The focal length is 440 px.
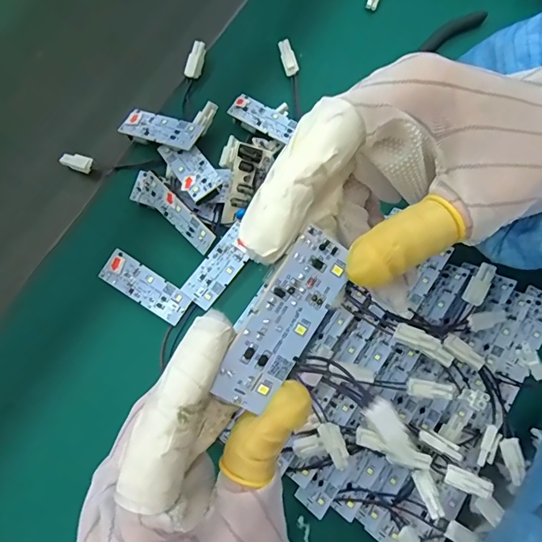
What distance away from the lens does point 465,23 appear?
0.376 metres

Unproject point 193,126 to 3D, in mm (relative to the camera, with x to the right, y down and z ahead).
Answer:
(-56, -104, 322)

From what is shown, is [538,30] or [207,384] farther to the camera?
[538,30]

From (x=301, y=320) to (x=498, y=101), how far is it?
3.87 inches

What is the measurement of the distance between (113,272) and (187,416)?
205 mm

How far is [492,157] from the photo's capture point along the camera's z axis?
146 mm

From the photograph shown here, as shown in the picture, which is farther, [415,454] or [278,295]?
[415,454]

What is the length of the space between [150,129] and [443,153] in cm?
23.5

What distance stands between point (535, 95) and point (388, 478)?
23.7 cm

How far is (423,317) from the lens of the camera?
31.0 cm

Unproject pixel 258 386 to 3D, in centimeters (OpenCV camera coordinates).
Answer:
(-0.4, 3.9, 14.9)

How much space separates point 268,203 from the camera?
0.140 m

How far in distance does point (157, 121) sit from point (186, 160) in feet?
0.132

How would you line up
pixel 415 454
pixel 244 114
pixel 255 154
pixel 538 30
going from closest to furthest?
pixel 538 30 < pixel 415 454 < pixel 255 154 < pixel 244 114

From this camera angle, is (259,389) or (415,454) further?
(415,454)

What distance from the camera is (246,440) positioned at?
146mm

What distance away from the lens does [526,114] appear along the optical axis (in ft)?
0.495

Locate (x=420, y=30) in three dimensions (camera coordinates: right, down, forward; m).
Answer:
(0.140, -0.224, 0.415)

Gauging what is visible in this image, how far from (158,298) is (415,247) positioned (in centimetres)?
21.3

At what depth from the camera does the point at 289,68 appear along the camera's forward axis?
13.94 inches

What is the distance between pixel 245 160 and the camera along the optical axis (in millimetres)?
304

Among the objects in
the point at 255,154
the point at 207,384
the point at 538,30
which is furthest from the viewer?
the point at 255,154

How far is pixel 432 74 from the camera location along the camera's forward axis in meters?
0.145
